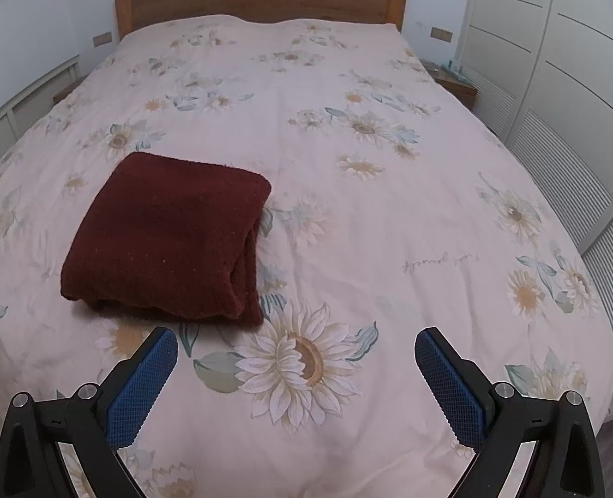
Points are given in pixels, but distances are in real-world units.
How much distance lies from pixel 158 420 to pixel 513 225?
2.045 ft

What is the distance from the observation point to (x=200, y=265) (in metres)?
0.260

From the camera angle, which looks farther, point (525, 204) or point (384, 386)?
point (525, 204)

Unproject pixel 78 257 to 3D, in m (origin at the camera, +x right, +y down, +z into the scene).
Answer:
(-0.269, 0.012, 0.258)

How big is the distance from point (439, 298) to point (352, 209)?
180mm

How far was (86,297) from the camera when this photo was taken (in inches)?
9.89

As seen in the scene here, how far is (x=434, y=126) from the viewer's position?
647mm

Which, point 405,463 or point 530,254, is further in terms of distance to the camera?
point 530,254

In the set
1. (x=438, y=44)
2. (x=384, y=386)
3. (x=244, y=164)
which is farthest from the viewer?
(x=438, y=44)

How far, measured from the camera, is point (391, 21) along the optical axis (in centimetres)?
132.4

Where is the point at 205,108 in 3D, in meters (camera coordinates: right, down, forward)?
(-0.255, -0.356, 0.626)

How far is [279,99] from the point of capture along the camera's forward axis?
2.187 feet

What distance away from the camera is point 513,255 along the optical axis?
38.9cm

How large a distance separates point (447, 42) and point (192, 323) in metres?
2.238

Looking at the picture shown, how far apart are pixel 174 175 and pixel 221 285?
198 mm

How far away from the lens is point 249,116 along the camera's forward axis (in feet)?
1.952

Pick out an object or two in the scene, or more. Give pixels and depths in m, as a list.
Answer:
- bedside table (453,84): 1.372 m

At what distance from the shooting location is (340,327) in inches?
12.15
